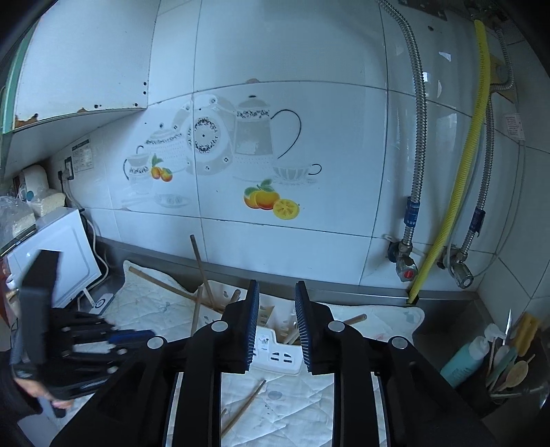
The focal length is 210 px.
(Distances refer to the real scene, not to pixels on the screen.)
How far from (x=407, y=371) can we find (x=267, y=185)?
0.334 meters

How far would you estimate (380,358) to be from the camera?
6.8cm

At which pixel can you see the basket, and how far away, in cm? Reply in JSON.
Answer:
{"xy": [278, 354], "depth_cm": 30.4}

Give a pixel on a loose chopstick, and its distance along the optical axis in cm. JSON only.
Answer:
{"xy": [245, 406], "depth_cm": 26.5}

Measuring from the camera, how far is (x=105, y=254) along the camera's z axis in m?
0.579

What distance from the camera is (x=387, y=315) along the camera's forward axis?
1.192 feet

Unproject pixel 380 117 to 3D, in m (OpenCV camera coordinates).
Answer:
(0.161, -0.177, 0.259)

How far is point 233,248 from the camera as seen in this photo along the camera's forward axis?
1.413ft

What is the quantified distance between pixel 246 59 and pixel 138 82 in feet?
0.770

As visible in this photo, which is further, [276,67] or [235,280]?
[235,280]

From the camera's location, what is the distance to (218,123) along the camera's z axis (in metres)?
0.323

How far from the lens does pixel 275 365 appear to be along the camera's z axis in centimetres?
32.2

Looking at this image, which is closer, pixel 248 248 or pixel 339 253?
pixel 339 253

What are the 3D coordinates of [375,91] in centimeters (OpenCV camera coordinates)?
(15.5, -21.7, 24.1)

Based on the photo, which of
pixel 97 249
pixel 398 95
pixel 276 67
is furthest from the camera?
pixel 97 249

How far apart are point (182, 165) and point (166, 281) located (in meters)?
0.294

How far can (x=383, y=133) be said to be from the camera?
0.881 ft

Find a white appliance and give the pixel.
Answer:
(73, 252)

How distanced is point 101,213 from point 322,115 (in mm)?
687

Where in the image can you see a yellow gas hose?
(457, 193)

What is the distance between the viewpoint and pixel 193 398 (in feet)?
0.136
